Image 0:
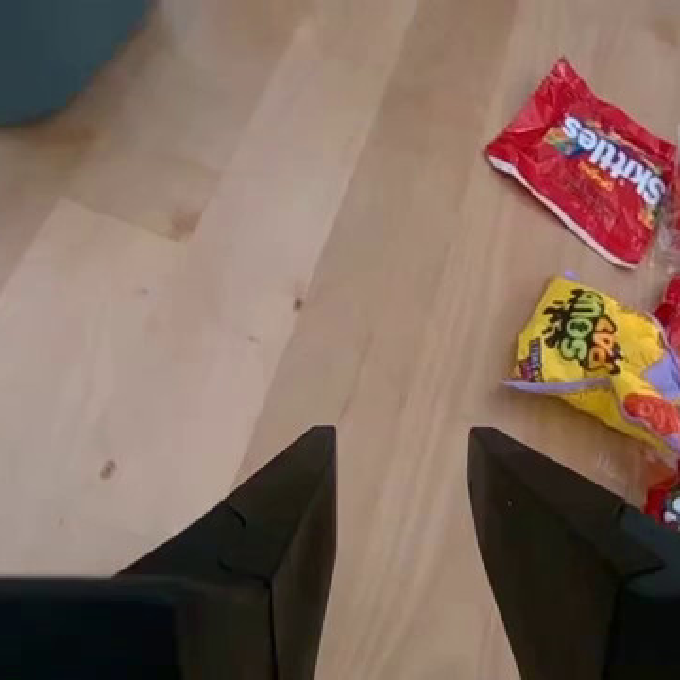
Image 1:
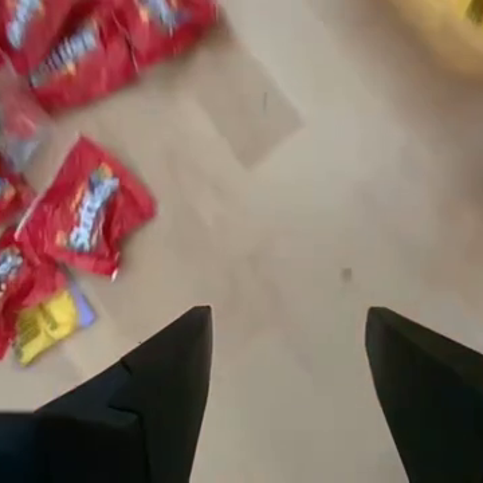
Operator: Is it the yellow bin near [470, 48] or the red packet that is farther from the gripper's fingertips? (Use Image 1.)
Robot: the red packet
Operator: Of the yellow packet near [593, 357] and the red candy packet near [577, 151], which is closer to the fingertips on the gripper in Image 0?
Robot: the yellow packet
